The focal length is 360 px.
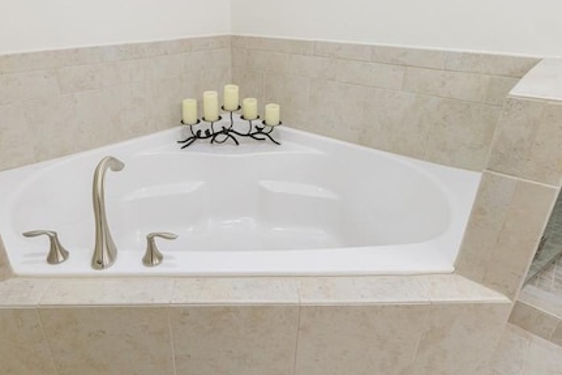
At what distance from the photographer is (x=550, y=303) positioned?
1.51 m

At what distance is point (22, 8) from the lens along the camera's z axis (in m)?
1.08

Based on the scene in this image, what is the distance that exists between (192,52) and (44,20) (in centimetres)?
64

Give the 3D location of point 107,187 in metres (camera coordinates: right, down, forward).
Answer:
(-0.72, 0.00, 1.38)

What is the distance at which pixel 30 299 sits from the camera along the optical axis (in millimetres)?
746

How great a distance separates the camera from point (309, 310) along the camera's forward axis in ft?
2.71

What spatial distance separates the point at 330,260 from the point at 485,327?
14.5 inches

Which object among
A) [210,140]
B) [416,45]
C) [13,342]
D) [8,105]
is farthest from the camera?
[210,140]

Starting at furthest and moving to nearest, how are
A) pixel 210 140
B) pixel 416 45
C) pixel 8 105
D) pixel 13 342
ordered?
pixel 210 140 → pixel 416 45 → pixel 8 105 → pixel 13 342

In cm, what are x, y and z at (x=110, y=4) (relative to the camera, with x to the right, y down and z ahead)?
(-68, -73, 128)

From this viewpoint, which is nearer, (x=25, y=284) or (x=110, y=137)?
(x=25, y=284)

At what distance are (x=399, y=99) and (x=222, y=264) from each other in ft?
3.28

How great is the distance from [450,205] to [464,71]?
1.58ft

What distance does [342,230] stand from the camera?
1.63 metres

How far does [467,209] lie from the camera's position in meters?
1.23

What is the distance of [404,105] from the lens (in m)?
1.46

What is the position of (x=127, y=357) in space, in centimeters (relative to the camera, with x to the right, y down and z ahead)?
(-37, 40, 84)

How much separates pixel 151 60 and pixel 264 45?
546 millimetres

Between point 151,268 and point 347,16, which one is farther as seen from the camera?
point 347,16

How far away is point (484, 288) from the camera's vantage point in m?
0.91

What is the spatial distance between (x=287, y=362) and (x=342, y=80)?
3.67 ft

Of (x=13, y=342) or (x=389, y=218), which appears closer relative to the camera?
(x=13, y=342)

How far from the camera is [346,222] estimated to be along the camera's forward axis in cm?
162
